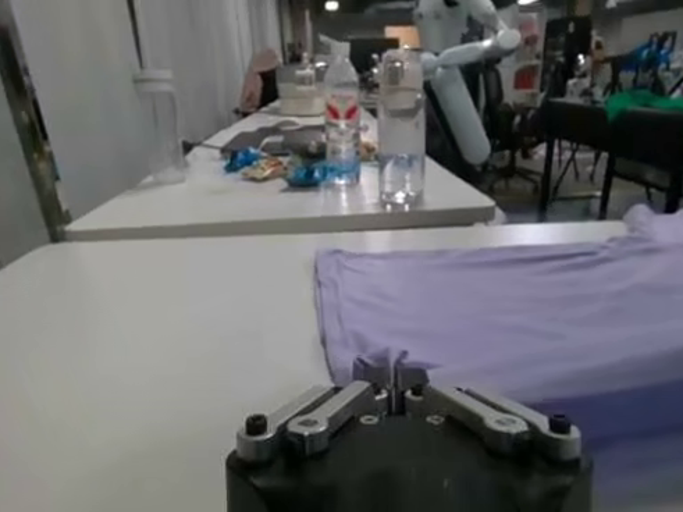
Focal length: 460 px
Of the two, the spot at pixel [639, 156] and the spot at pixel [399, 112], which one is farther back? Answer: the spot at pixel [639, 156]
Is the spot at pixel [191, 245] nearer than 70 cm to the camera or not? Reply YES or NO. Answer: YES
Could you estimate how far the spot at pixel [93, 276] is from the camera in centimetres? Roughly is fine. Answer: I'd estimate 46 cm.
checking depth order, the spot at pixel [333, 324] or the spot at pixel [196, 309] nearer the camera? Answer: The spot at pixel [333, 324], by the look of it.
